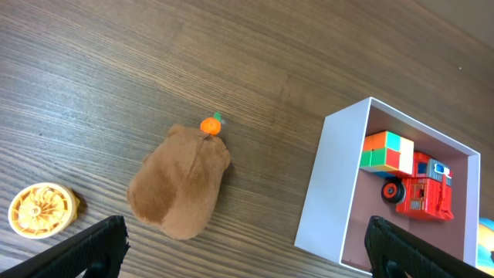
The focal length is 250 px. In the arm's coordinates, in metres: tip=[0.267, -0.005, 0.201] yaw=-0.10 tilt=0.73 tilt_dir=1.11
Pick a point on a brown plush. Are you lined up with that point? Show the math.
Brown plush: at (174, 188)
Where the gripper would land, going straight down: (199, 208)
Error right in the image ≈ -0.023 m
Error up in the image ≈ 0.018 m
Image right, in the arm's axes = (cos(yaw), sin(yaw)) = (cos(-0.10), sin(-0.10)) = (0.995, -0.100)
Image up, in the arm's axes = (-sin(yaw), cos(yaw)) = (0.100, 0.995)
Move = error right · image right + error up · image up = -0.023 · (0.995, -0.100) + 0.018 · (0.100, 0.995) = (-0.021, 0.020) m
Goal = tip + move = (0.267, -0.005) + (-0.021, 0.020) = (0.246, 0.015) m
Distance to move = √((-0.021)² + 0.020²) = 0.029 m
Lined up (within 0.02 m)? 0.029 ≥ 0.02, so no
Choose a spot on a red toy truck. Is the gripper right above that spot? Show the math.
Red toy truck: at (419, 191)
Where the gripper would land, going straight down: (199, 208)
Error right in the image ≈ 0.298 m
Error up in the image ≈ 0.019 m
Image right, in the arm's axes = (cos(yaw), sin(yaw)) = (cos(-0.10), sin(-0.10)) = (0.995, -0.100)
Image up, in the arm's axes = (-sin(yaw), cos(yaw)) = (0.100, 0.995)
Move = error right · image right + error up · image up = 0.298 · (0.995, -0.100) + 0.019 · (0.100, 0.995) = (0.298, -0.011) m
Goal = tip + move = (0.267, -0.005) + (0.298, -0.011) = (0.565, -0.016) m
Distance to move = √(0.298² + (-0.011)²) = 0.298 m
Lined up (within 0.02 m)? 0.298 ≥ 0.02, so no
